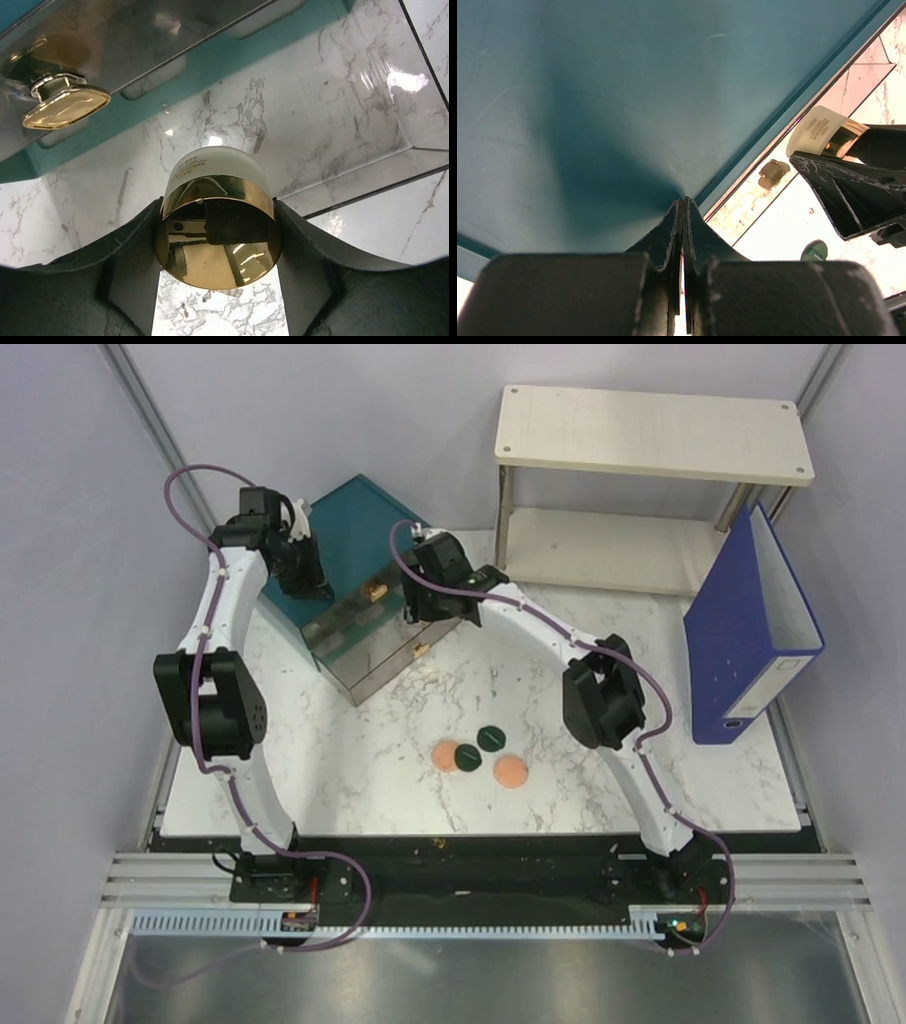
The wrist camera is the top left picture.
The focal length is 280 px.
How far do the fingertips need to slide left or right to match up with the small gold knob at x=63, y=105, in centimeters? 6.8 centimeters left
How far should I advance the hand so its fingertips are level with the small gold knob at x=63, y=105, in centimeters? 1.9 centimeters
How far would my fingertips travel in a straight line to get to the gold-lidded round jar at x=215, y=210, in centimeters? 3.9 centimeters
